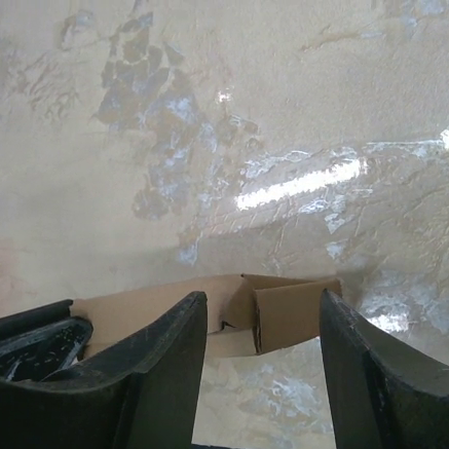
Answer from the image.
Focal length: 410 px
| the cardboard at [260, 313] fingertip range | 1.1 cm |
